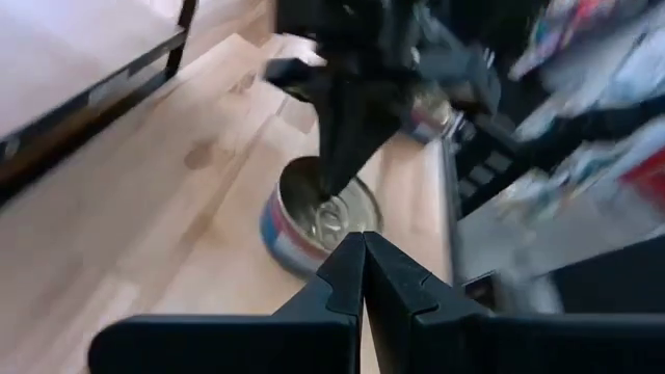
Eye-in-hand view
Q: Tell me the gap between the fingertips and the black frame rail at 17,141. Measure in cm.
A: 17.2cm.
